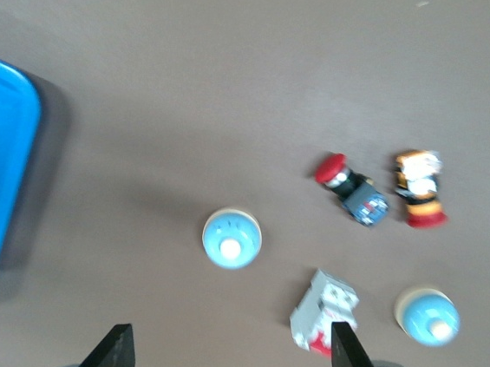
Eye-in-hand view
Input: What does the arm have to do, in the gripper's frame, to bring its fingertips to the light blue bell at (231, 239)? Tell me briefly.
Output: About 10 mm left, 8 mm up and 169 mm forward.
